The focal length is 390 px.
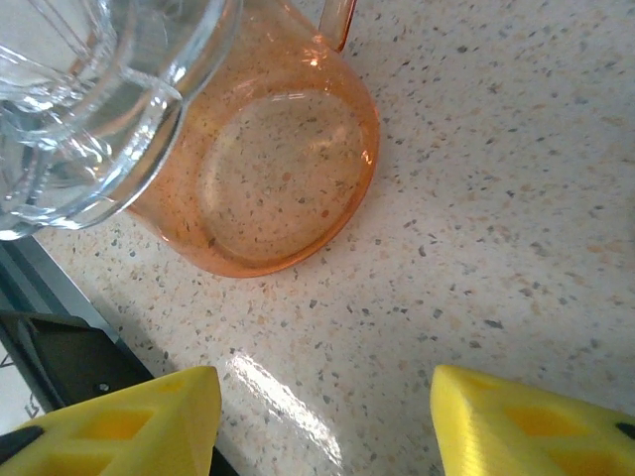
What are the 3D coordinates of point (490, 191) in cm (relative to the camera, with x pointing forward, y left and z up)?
(13.8, -6.1, 1.8)

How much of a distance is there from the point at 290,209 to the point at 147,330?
0.288ft

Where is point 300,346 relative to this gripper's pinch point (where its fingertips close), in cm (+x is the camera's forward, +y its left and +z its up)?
(5.5, 0.9, -0.5)

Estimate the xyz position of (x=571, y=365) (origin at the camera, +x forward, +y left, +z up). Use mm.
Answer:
(114, -75, -37)

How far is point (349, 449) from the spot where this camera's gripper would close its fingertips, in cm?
5.3

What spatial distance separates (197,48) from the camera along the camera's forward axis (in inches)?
3.07

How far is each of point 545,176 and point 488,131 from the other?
2.6 cm

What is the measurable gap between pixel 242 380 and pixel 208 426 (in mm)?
70

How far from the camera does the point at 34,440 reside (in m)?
0.06

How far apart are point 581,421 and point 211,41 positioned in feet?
0.32

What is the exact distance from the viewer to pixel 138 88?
79 mm

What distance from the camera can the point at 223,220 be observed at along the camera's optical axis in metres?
0.18

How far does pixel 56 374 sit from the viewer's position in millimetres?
141

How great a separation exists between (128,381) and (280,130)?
0.422 feet

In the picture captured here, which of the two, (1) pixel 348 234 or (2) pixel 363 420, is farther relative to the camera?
(1) pixel 348 234

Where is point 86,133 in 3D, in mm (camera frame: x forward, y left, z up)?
(80, 48, 23)

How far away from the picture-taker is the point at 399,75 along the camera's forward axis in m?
0.17

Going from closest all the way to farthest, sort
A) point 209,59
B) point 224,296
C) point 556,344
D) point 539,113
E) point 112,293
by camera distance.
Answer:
point 209,59 → point 556,344 → point 539,113 → point 224,296 → point 112,293

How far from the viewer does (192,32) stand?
79 mm

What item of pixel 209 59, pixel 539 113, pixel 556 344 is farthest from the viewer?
pixel 539 113

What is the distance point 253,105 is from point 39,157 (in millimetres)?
126

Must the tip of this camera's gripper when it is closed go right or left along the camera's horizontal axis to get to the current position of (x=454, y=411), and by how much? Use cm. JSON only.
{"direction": "right", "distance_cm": 2.6}

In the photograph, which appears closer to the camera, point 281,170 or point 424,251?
point 424,251

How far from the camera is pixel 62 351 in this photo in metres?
0.15

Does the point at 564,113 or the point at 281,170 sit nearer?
the point at 564,113

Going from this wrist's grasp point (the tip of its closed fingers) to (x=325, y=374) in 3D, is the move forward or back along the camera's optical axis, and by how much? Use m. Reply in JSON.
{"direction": "forward", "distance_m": 0.048}

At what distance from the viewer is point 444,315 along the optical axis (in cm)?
13.2
